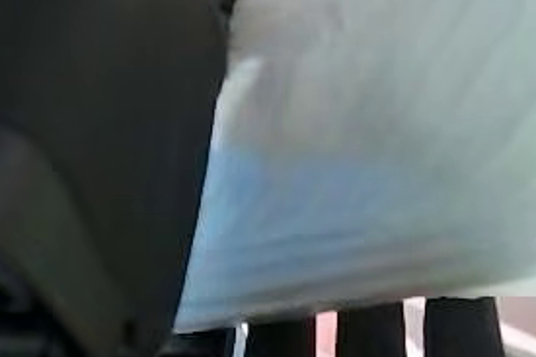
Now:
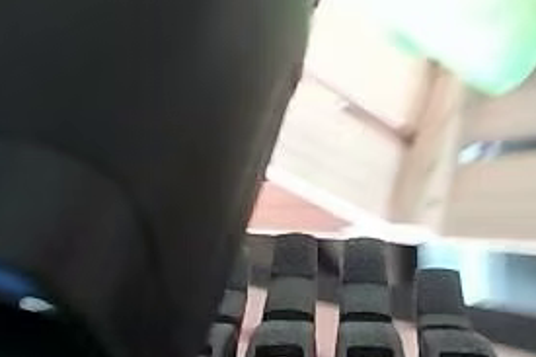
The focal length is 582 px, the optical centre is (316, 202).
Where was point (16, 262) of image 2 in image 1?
on the gripper
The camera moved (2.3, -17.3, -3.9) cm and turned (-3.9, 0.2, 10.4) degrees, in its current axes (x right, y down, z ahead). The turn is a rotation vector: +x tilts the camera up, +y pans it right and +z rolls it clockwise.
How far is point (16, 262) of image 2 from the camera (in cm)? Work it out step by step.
Match in image 1: it moves with the camera, so can't triangulate
Estimated depth ≈ 5.1 cm
